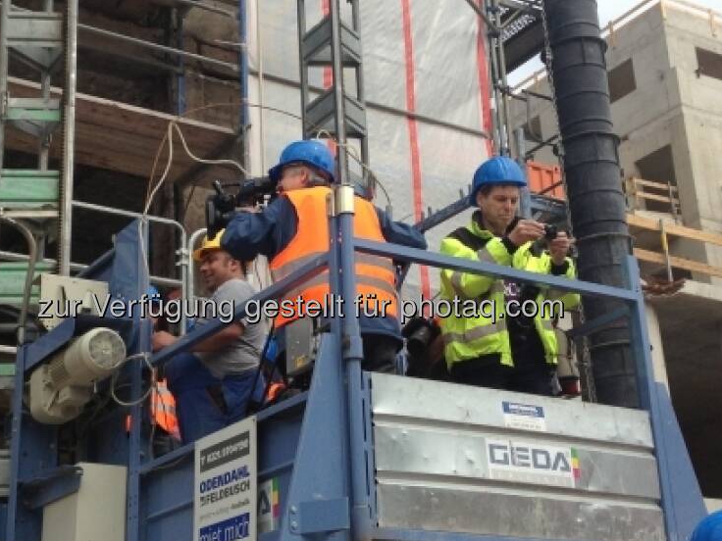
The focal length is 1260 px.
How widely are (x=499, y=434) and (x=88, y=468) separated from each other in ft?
6.82

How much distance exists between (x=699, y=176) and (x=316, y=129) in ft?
75.2

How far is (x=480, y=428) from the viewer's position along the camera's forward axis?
5.54 m

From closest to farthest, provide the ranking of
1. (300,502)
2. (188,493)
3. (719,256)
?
(300,502) → (188,493) → (719,256)

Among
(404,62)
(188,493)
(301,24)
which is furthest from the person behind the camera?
(404,62)

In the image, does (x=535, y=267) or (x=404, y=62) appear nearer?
(x=535, y=267)

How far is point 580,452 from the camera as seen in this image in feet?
19.4

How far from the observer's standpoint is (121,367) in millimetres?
6564

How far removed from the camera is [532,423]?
5729 mm

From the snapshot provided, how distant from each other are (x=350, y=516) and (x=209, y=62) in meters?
8.18

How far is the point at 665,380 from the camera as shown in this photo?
25178mm

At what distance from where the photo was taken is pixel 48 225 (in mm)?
8354

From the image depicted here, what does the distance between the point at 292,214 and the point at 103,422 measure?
167cm

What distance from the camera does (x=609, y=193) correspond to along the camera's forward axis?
14.3 meters

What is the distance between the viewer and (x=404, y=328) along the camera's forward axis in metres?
6.89

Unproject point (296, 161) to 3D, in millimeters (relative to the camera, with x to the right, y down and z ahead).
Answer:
(-345, -587, 6742)

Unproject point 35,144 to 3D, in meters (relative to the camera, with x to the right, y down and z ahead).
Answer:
(-3.08, -1.19, 11.82)

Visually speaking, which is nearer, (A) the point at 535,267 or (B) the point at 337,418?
(B) the point at 337,418

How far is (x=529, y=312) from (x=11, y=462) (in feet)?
9.58

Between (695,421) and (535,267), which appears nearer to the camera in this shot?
(535,267)

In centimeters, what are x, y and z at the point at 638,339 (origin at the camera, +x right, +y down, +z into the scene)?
(141, 35, 652)

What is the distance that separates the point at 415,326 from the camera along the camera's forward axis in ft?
22.5

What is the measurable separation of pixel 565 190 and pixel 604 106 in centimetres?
112
